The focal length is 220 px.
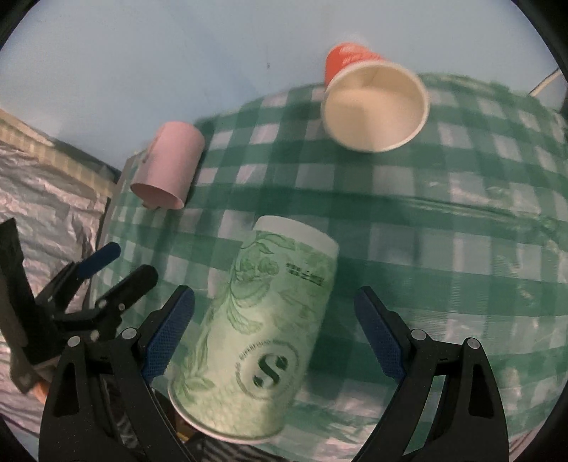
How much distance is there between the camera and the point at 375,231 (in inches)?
5.92

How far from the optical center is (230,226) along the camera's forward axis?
20.7 centimetres

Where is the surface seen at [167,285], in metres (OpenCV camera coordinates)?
(-0.122, 0.061, 0.220)

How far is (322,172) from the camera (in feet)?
0.605

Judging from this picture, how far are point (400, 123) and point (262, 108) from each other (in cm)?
17.1

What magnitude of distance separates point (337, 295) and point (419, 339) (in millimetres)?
86

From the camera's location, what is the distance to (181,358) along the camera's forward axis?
0.610 ft

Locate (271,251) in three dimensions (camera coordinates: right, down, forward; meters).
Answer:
(-0.002, 0.010, 0.112)

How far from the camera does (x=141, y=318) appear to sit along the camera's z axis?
8.93 inches

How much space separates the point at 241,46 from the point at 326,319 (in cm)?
28.2

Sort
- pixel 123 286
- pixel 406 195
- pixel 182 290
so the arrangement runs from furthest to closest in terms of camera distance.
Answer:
pixel 406 195, pixel 123 286, pixel 182 290

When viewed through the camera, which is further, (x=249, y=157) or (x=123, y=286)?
(x=249, y=157)

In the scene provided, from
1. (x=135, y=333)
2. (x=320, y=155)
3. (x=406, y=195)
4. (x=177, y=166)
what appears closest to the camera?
(x=135, y=333)

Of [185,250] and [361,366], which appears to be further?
[185,250]

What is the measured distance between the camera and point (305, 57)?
18.7 centimetres

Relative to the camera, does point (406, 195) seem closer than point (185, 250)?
Yes

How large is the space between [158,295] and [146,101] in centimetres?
29.2

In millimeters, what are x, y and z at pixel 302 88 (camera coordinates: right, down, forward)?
(34, -177, 229)

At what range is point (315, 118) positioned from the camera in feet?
0.680

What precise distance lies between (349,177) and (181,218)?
0.191m

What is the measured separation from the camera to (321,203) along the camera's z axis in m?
0.176

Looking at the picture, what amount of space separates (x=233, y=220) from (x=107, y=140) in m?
0.420

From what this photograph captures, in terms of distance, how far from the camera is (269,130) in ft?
0.752
